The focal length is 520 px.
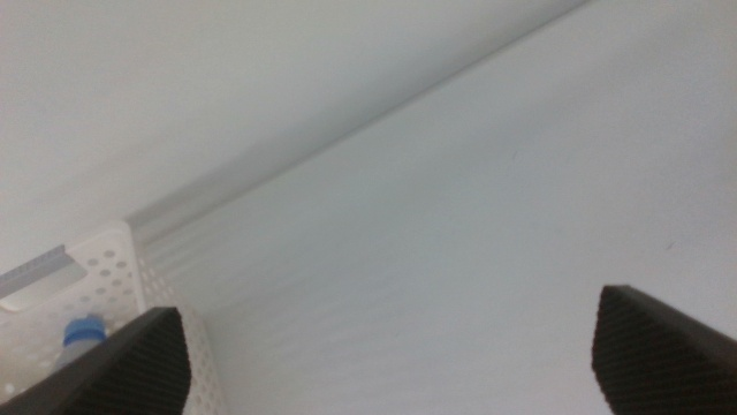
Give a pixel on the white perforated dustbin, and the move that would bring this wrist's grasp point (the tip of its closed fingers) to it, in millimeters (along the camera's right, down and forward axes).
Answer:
(116, 271), offset (-230, 25, 341)

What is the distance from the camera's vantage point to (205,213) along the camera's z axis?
0.632 meters

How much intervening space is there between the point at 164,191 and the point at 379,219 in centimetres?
27.2

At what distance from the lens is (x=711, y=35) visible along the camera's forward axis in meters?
0.563

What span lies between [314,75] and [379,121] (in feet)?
0.305

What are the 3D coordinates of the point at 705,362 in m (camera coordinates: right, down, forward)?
(0.052, 0.024, 0.083)

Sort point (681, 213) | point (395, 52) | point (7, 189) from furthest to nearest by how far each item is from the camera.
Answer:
point (395, 52)
point (7, 189)
point (681, 213)

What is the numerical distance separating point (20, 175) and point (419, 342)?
42.9 cm

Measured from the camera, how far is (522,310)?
45.9 centimetres

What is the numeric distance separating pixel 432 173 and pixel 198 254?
0.280 m

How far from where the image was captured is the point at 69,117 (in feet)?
1.653

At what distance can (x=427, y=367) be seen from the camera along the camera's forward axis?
456mm

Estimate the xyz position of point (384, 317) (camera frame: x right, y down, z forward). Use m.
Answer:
(0.009, 0.101, 0.491)

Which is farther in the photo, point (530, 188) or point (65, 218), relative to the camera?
point (65, 218)

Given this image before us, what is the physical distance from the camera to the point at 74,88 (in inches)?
19.08

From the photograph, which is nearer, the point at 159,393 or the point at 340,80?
the point at 159,393

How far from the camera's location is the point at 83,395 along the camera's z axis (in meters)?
0.082

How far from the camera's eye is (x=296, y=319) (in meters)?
0.515
